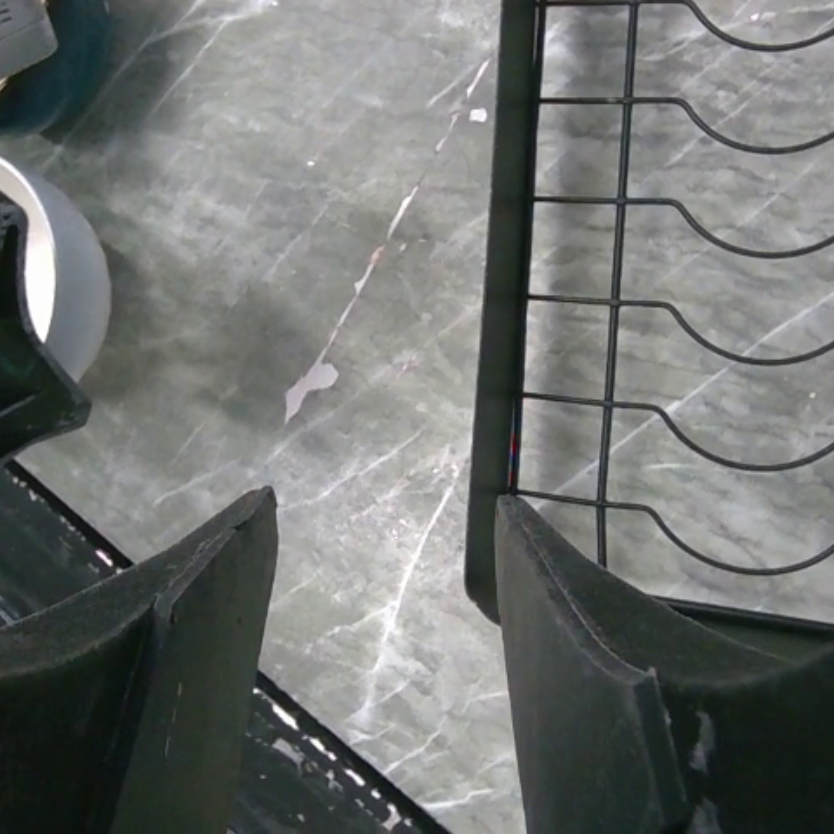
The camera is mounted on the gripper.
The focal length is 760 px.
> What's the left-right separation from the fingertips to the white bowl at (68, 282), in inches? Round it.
Left 5 in.
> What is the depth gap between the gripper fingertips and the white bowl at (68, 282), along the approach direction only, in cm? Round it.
Approx. 15 cm.
